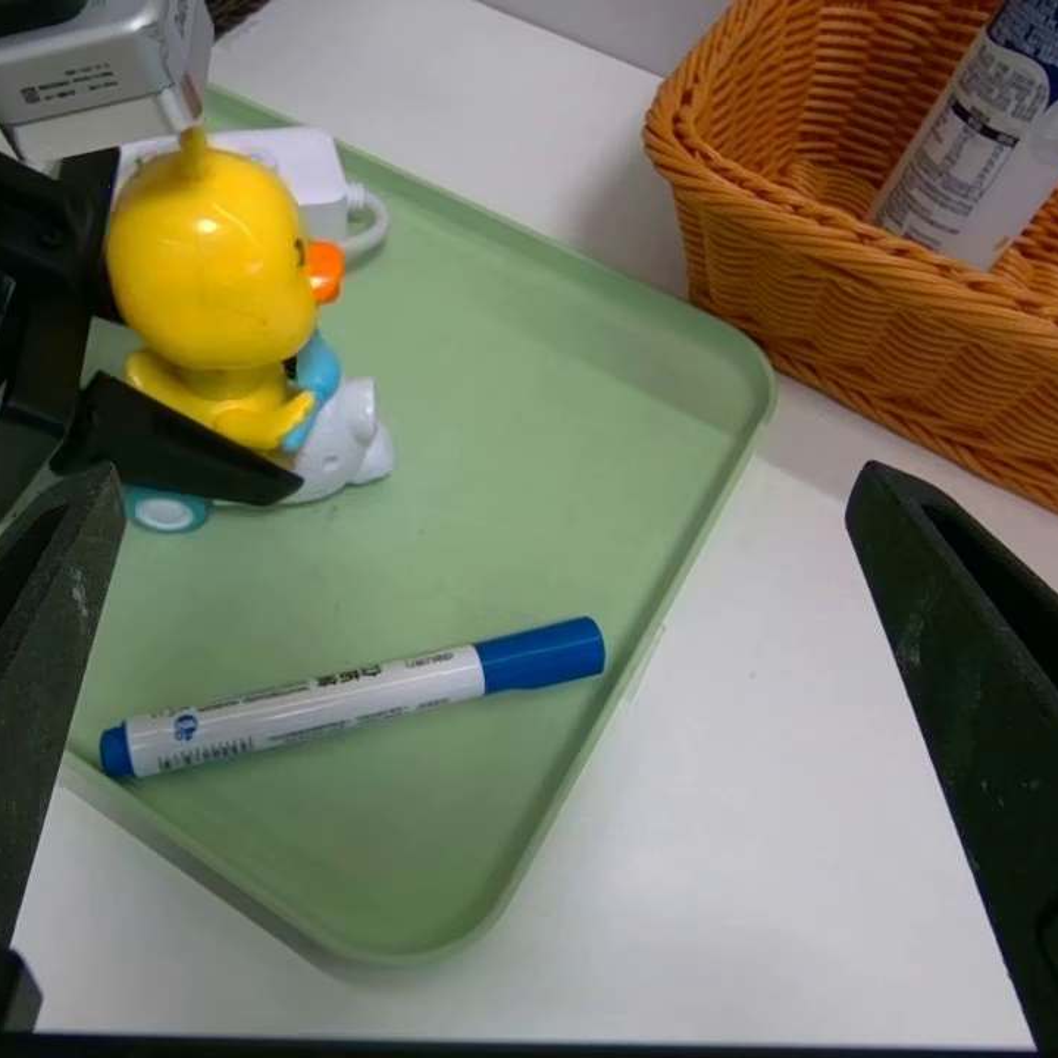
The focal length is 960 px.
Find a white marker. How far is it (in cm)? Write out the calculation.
Position in the image: (347, 694)
Edges: (101, 756), (604, 643)
Apparent size = √((604 − 101)² + (756 − 643)²) = 516 px
True size ≈ 14.5 cm
Distance = focal length × true size / apparent size = 960 × 14.5 / 516 = 27.0 cm
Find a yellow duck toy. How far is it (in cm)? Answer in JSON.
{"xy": [209, 279], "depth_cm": 23.1}
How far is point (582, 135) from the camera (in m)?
0.447
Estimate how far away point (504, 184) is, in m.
0.423
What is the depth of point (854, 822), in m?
0.273
